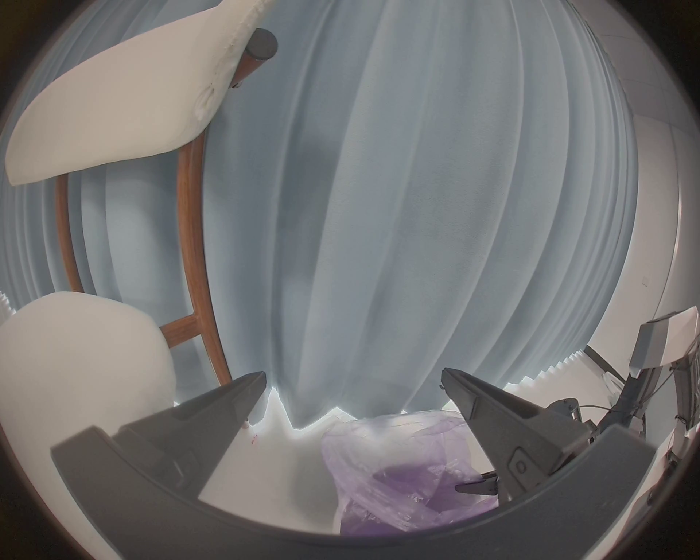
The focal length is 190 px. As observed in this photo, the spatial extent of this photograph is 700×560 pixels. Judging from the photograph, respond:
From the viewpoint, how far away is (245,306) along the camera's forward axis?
0.921 ft

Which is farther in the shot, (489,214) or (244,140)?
(489,214)

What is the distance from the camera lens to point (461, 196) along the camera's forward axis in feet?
0.737

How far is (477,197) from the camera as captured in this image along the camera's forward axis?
0.693ft

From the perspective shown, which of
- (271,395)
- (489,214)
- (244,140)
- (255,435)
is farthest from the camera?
(271,395)

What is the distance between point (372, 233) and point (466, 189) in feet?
0.482

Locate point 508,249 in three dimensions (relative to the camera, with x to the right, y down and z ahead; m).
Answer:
(0.298, -0.059, 0.288)

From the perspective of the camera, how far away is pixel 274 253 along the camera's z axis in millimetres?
327

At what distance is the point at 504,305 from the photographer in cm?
30.9

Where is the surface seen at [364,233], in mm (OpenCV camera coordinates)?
(20, -64, 249)

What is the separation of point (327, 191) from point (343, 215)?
3.3 cm

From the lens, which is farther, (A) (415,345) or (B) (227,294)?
(A) (415,345)

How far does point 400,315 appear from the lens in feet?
1.066

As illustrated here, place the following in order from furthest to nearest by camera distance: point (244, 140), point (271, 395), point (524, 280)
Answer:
point (271, 395), point (524, 280), point (244, 140)

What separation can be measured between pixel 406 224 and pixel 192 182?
284 millimetres

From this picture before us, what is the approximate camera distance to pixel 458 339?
1.221 ft

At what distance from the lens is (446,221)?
24.6 centimetres

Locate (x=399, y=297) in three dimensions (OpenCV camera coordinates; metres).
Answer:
(0.085, 0.029, 0.320)

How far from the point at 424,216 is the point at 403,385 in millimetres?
319

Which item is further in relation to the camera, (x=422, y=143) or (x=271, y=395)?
(x=271, y=395)

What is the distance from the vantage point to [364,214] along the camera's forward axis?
9.13 inches

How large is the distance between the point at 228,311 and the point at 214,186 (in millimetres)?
171

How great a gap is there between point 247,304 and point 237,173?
19.9 cm
